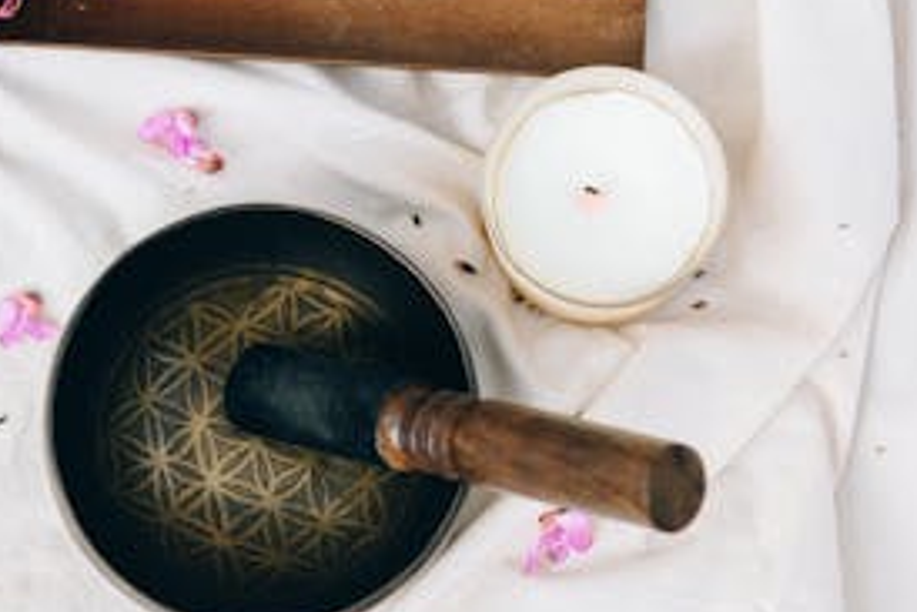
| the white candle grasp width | 8.6cm |
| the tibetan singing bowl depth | 98.8cm |
